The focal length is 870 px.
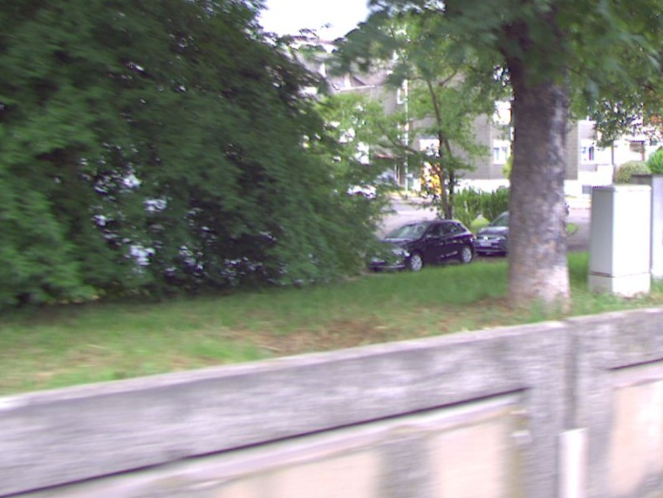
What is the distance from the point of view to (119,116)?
7961 mm

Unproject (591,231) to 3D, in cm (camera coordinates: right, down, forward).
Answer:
(264, -17, 852)

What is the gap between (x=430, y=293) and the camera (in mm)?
8494

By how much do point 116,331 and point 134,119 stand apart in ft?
8.01

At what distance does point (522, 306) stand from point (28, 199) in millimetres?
4097

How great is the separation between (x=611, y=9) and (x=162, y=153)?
429 cm

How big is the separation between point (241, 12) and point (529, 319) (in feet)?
21.2

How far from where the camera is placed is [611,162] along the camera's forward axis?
58957 millimetres

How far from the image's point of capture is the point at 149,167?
8.31 meters

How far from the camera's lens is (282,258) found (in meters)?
10.2

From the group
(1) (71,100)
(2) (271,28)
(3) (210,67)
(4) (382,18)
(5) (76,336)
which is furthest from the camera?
(2) (271,28)

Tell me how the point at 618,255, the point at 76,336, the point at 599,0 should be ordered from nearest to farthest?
the point at 599,0 → the point at 76,336 → the point at 618,255

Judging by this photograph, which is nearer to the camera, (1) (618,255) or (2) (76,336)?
(2) (76,336)

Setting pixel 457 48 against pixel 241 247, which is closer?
pixel 457 48

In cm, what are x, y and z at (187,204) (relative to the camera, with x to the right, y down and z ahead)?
(-170, -52, 1061)

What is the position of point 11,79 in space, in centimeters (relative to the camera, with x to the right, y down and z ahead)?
(-257, -133, 729)

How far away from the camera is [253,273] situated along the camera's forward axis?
12054mm

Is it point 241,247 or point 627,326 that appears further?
point 241,247

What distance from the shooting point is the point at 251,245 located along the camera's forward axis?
1146 cm

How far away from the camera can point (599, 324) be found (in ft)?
23.0

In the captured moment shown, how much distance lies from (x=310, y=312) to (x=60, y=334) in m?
2.12

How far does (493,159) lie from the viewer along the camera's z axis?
200 ft

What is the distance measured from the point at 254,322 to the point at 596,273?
3535mm
